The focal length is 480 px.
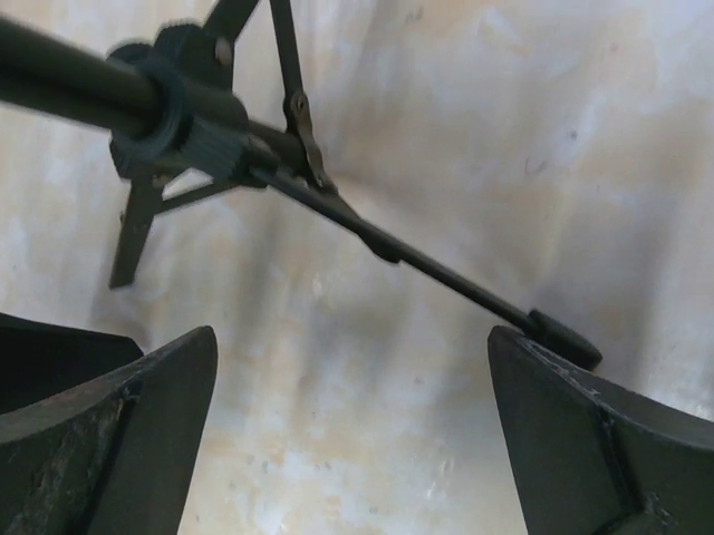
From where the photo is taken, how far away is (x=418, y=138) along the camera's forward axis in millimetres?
161

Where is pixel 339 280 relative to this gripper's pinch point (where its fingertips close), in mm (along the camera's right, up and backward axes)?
(-5, 17, -25)

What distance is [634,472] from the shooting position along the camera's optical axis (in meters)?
0.070

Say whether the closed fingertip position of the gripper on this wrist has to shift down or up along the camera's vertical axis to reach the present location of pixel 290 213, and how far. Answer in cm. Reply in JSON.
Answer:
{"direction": "up", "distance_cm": 4.2}

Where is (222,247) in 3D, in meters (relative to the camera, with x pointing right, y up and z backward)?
(-0.054, 0.008, -0.195)

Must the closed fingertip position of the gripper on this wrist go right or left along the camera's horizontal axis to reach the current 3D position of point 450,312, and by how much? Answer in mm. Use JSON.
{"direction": "right", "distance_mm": 32}

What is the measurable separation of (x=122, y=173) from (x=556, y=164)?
0.121 metres

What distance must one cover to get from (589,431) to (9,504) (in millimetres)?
88

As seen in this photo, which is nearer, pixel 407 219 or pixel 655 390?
pixel 655 390

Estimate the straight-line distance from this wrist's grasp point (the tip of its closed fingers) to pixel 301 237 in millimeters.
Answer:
49

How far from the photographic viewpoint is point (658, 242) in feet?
0.435

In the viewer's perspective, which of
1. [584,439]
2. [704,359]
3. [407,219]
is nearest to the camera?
[584,439]

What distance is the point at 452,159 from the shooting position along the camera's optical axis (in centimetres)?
15.6

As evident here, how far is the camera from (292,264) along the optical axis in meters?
0.181

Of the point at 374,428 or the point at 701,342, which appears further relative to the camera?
the point at 374,428

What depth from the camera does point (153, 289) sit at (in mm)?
210

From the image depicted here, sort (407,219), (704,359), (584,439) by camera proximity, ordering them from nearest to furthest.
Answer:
(584,439)
(704,359)
(407,219)

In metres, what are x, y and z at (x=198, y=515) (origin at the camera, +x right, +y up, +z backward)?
(-0.067, -0.105, -0.204)

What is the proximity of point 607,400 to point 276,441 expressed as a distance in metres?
0.132

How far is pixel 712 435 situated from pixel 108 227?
0.228 meters

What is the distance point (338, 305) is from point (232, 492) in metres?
0.092

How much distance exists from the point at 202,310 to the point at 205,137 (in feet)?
0.354

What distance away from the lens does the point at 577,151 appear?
0.141 m

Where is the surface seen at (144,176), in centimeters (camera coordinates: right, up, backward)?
(-5.5, 2.4, -12.7)

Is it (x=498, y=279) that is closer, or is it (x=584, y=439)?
(x=584, y=439)

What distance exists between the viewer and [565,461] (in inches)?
3.69

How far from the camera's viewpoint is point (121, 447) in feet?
0.292
